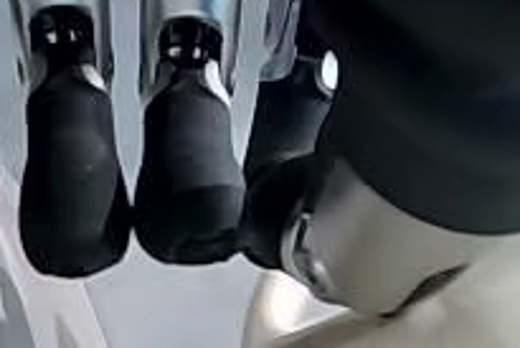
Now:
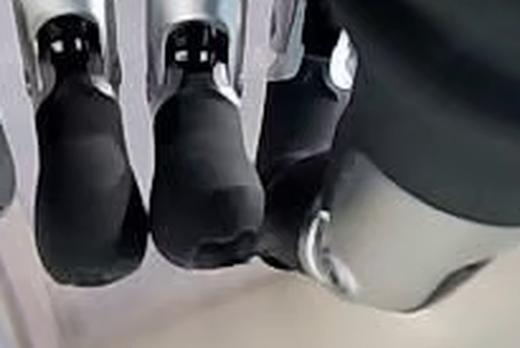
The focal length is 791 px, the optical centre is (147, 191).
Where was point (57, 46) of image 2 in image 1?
moved
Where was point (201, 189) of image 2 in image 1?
moved
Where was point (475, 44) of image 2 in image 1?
on the gripper
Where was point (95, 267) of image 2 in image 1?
moved
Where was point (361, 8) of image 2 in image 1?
on the gripper
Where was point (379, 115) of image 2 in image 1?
on the gripper
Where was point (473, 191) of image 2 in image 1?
on the gripper
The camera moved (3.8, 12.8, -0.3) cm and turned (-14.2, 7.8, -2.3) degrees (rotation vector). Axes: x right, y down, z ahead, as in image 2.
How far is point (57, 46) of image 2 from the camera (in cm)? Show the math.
Match in image 1: it moved, so can't triangulate
Depth ≈ 13.6 cm
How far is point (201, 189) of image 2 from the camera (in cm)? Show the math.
Match in image 1: it moved, so can't triangulate
Depth ≈ 13.3 cm
